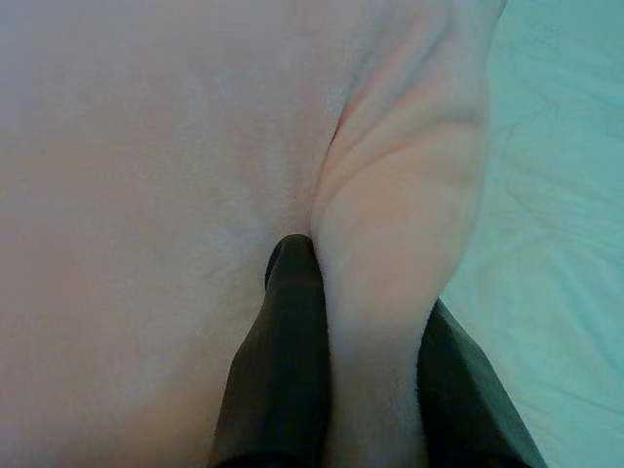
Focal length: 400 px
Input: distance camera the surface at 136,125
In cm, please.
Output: 9.8
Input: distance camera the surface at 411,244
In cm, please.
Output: 7.2
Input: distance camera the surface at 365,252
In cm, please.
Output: 7.0
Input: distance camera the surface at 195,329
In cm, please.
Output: 9.0
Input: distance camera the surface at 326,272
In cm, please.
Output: 7.1
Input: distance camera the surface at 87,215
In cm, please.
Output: 9.3
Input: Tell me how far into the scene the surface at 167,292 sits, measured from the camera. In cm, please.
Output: 9.2
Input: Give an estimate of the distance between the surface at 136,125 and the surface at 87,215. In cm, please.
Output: 2.5
